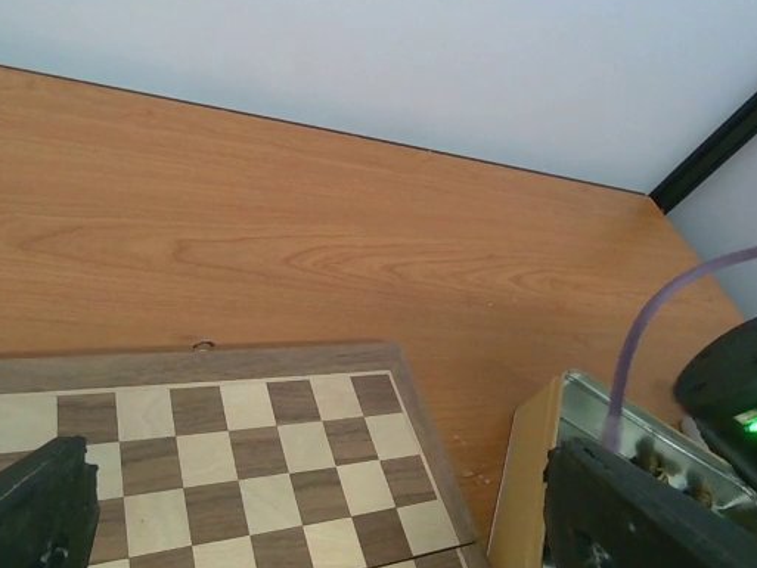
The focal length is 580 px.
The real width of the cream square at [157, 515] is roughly 3.0 centimeters.
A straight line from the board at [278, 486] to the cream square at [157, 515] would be 6.8 centimeters long.
